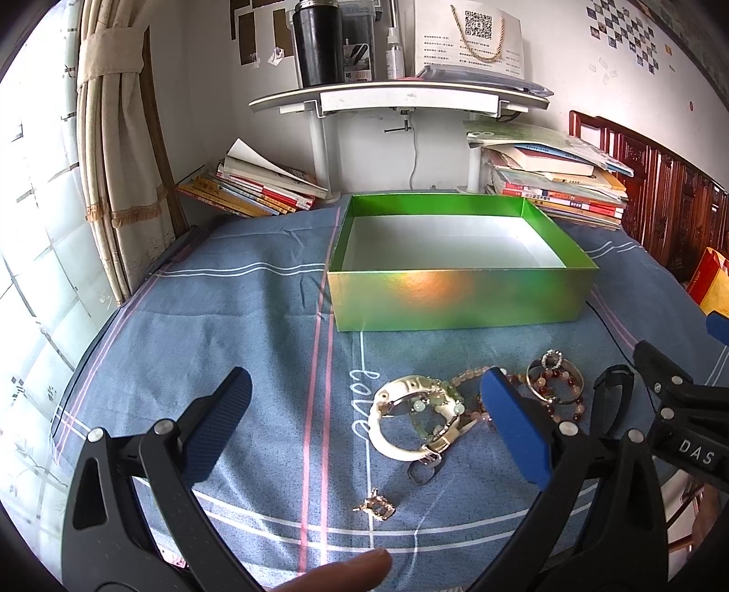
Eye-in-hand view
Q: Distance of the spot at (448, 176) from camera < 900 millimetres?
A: Yes.
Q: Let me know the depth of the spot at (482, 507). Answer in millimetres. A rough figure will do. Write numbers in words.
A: One hundred thirty-four millimetres.
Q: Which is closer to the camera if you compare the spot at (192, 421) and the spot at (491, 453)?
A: The spot at (192, 421).
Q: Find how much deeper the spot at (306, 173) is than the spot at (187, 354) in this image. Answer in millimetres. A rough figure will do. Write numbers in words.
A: Three hundred fifty-seven millimetres.
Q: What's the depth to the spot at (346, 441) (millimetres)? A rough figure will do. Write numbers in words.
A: One hundred ninety millimetres.
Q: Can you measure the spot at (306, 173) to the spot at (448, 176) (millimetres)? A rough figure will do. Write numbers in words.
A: Three hundred fifty-two millimetres.
